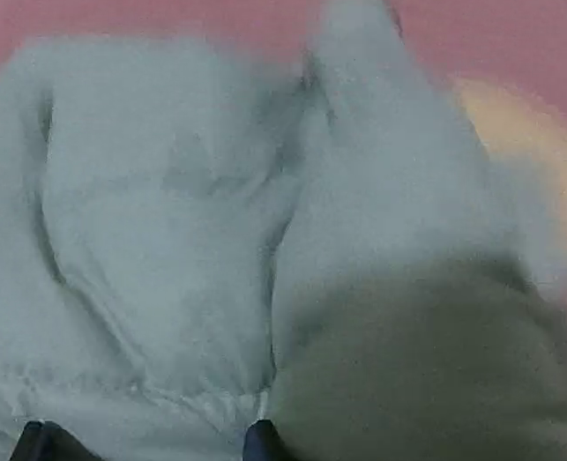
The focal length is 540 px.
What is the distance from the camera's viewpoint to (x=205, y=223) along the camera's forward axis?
0.131m

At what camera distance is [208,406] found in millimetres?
111

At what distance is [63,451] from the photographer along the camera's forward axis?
102 mm

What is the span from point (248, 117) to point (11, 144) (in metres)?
0.069

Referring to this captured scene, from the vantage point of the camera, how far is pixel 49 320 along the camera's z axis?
0.115 metres

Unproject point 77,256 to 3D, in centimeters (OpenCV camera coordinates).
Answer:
(-4.9, 0.6, 12.6)

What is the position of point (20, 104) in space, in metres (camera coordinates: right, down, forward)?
(-0.079, -0.042, 0.156)

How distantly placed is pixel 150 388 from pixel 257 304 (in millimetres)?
30

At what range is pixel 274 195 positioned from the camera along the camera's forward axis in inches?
5.51

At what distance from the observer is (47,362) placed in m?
0.110

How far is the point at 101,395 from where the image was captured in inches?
4.28

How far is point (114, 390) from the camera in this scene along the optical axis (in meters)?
0.110

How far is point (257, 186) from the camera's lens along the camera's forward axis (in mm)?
140

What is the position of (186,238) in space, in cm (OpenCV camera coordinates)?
(-2.3, 0.2, 12.8)
